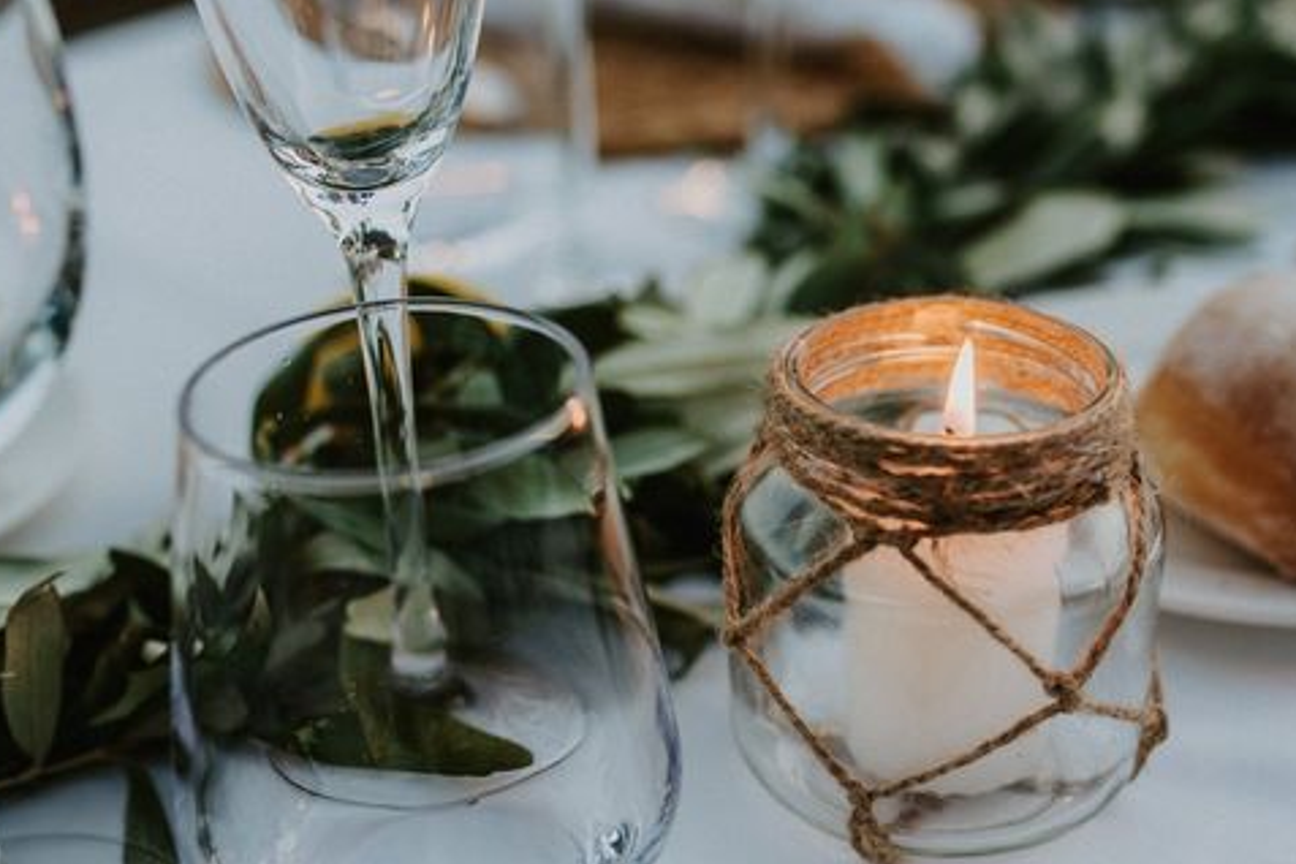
Before I pick it up, is the rope netting around jar seen at (938, 506) wider than 100 mm?
Answer: no
Please estimate the real-world length of the white pillar candle, taking its longest visible dimension.
Answer: 85 mm
Width across the candle holder jar seen at (946, 582), please.
Answer: 82 mm
